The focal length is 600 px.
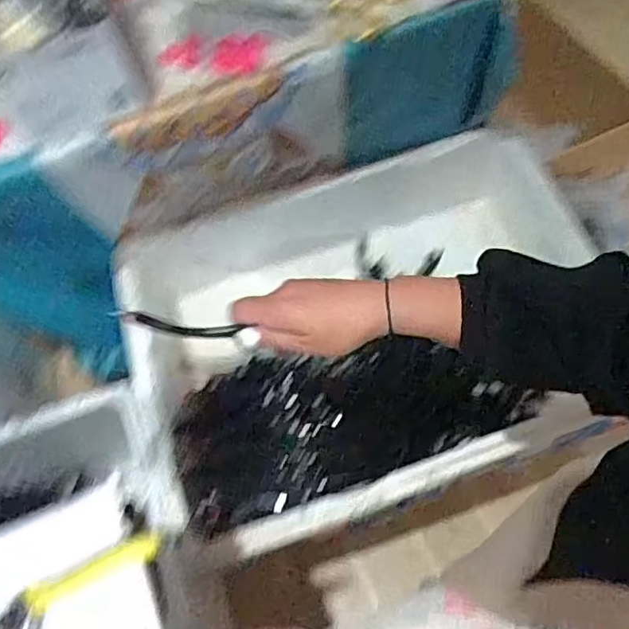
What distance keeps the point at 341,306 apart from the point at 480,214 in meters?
0.550

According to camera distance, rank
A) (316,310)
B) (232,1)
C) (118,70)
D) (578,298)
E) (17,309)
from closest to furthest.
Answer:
(578,298) < (316,310) < (118,70) < (232,1) < (17,309)

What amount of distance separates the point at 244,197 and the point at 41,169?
246mm

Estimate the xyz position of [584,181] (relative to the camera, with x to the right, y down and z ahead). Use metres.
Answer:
(0.446, -0.219, 0.968)

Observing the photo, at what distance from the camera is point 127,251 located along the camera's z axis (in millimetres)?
784

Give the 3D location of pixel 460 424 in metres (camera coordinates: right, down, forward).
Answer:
(0.167, 0.125, 0.666)

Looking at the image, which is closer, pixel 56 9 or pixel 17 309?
pixel 56 9

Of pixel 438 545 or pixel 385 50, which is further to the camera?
pixel 438 545

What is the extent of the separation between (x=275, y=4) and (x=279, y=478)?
510 mm

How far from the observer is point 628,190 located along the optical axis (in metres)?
1.117

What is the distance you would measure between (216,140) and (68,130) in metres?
0.149

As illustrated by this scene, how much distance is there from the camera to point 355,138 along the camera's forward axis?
767mm

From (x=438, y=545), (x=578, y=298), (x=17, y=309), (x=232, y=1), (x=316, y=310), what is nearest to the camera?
(x=578, y=298)

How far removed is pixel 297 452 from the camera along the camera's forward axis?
0.669 meters

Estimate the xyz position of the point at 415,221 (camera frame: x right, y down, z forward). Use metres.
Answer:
(0.158, -0.143, 0.920)

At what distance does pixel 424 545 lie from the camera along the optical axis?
865mm

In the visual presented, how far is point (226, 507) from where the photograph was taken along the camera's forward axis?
655mm

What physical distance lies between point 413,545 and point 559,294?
22.52 inches

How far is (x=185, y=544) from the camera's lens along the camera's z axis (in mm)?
652

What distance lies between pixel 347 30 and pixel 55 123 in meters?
0.311

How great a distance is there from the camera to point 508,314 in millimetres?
435

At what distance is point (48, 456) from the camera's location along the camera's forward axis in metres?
0.832

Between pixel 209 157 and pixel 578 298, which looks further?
pixel 209 157
